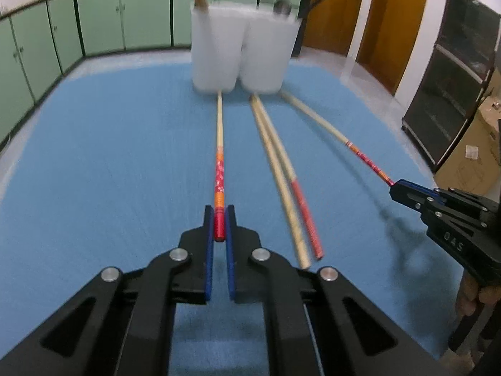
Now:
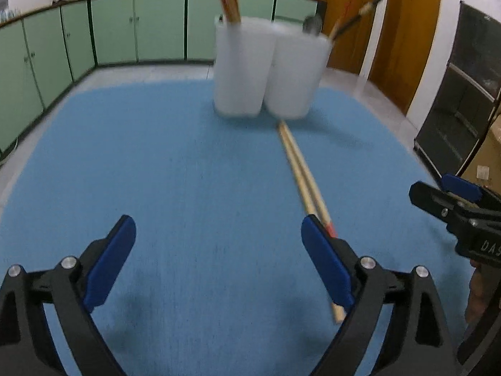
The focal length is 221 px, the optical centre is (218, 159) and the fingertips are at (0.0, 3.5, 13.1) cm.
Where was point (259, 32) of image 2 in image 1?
[229, 15]
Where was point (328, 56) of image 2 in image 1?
[297, 35]
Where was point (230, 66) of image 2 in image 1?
[204, 47]
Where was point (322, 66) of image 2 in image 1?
[293, 45]
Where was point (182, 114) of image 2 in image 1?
[163, 95]
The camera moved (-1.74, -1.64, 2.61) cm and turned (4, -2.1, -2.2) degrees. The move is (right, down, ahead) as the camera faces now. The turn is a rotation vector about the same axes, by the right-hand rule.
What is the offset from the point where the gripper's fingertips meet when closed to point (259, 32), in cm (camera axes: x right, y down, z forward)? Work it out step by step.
In image 1: (229, 15)
Lens distortion: too large to triangulate
Estimated depth ≈ 20.9 cm
Right of the camera ≈ 4.5 cm
Down from the camera ≈ -14.0 cm
Offset = (right, down, depth) - fingertips = (4.5, -14.0, 20.9) - (0.0, 3.5, 13.1) = (4.5, -17.5, 7.8) cm
Between the fingers? no
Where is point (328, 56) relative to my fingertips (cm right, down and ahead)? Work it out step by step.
In image 1: (297, 35)
Lens distortion: too large to triangulate
Estimated depth ≈ 23.8 cm
Right of the camera ≈ 14.2 cm
Down from the camera ≈ -13.5 cm
Offset = (right, down, depth) - fingertips = (14.2, -13.5, 23.8) - (0.0, 3.5, 13.1) = (14.2, -17.0, 10.7) cm
Between the fingers? no
